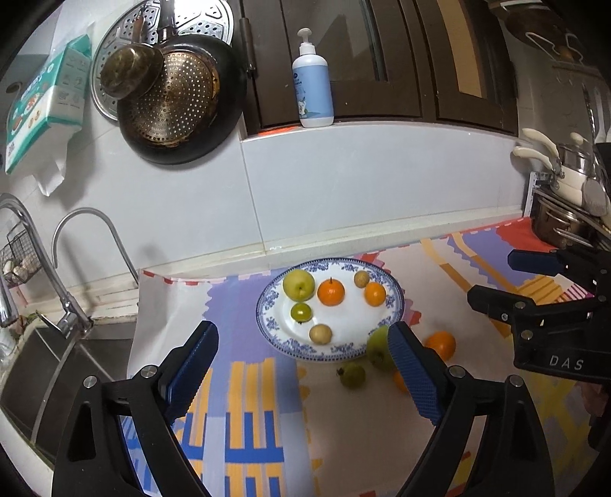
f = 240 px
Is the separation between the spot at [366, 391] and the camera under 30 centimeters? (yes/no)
Yes
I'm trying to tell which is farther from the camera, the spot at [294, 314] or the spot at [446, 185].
spot at [446, 185]
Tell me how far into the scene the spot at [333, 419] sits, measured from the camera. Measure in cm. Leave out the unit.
20.0
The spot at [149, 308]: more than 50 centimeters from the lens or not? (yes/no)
No
